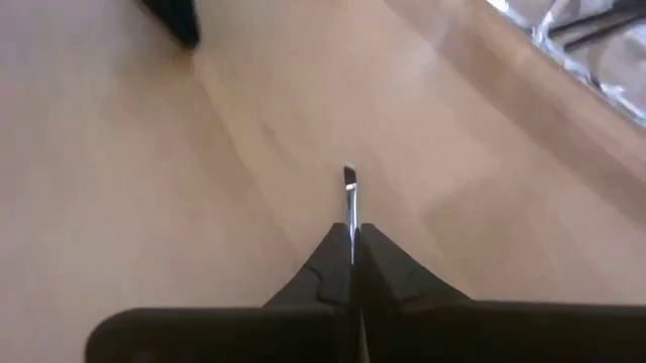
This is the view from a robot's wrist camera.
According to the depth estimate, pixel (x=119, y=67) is 148 millimeters from the camera.
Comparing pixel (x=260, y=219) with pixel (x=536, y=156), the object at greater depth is pixel (x=536, y=156).
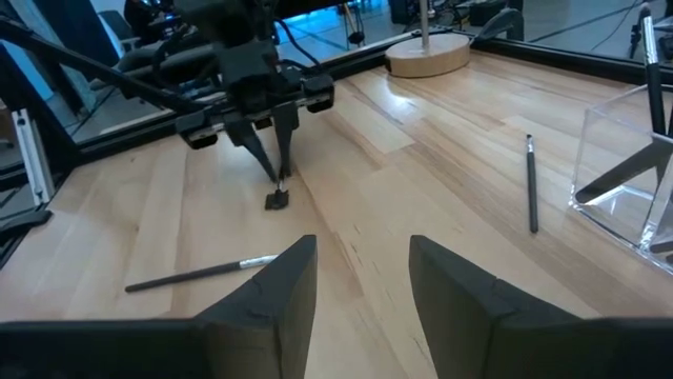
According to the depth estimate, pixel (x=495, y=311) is 62 millimeters from the camera.
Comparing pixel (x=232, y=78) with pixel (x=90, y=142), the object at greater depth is pixel (x=90, y=142).
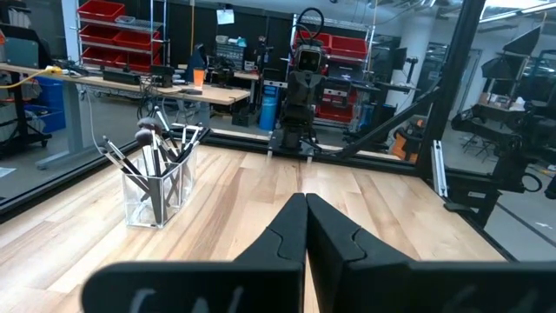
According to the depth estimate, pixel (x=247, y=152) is 757 millimeters from the camera.
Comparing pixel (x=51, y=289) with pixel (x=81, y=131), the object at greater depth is pixel (x=81, y=131).
